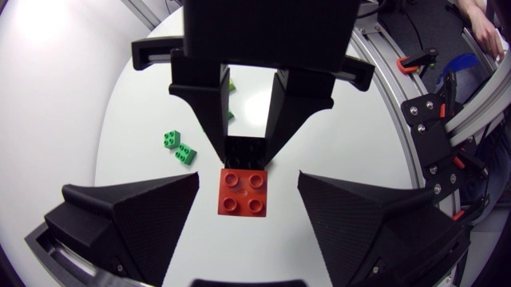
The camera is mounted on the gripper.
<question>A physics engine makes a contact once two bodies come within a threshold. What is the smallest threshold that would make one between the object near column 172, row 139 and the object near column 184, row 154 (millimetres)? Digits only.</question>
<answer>19</answer>
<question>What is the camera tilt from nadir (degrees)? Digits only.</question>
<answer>25</answer>
